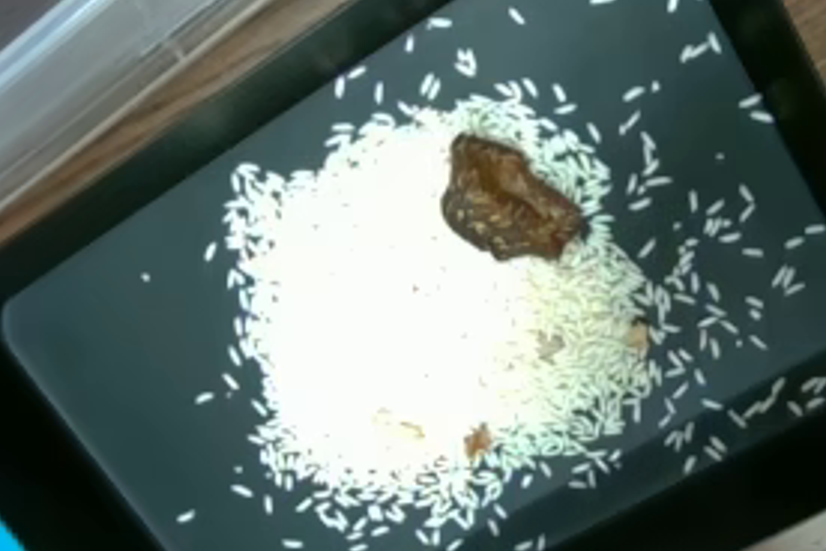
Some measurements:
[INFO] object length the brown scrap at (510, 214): 4.2 cm.
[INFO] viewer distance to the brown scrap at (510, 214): 28.1 cm.
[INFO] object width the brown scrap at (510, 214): 2.7 cm.
